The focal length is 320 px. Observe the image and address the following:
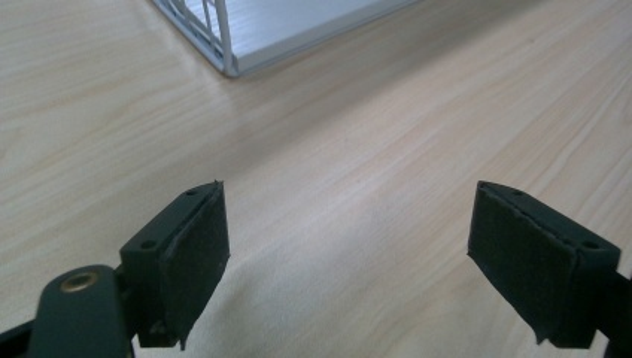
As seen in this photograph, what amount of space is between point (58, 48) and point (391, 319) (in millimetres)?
219

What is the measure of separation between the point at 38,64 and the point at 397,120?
0.632ft

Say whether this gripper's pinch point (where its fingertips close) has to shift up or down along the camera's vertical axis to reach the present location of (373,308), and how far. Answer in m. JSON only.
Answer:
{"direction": "down", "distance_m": 0.042}

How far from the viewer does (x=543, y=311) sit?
2.70 inches

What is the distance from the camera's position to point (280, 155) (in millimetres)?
156

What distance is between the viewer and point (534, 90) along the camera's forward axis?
0.204 m

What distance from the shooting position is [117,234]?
127 millimetres

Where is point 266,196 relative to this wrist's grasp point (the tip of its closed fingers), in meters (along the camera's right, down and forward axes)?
(-0.032, 0.000, 0.030)

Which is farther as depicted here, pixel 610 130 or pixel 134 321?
pixel 610 130

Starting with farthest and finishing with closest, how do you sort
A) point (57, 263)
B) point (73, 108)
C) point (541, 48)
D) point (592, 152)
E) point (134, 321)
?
point (541, 48), point (592, 152), point (73, 108), point (57, 263), point (134, 321)

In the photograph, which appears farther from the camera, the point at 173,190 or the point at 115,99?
the point at 115,99

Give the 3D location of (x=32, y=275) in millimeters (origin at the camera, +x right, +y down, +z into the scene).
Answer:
(-103, 35, 116)

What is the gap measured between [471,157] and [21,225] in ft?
0.665

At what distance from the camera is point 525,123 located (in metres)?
0.187

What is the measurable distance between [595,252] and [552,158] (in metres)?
0.139

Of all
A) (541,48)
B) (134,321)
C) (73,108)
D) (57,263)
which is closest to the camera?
(134,321)

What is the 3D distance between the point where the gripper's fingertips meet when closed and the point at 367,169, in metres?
0.048

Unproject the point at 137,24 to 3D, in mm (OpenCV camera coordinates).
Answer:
(-108, -94, 195)

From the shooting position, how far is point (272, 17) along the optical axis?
7.44 inches

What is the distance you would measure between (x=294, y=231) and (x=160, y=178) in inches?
2.52

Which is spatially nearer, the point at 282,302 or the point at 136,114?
the point at 282,302

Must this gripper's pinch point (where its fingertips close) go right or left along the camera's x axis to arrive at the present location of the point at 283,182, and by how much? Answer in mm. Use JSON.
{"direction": "left", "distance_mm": 24}

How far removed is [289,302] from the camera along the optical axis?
121mm

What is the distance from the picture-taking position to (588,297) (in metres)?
0.062

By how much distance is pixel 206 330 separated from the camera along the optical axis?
0.372 feet

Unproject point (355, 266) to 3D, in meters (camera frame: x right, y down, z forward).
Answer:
(0.016, 0.035, 0.132)

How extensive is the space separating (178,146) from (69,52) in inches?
3.63
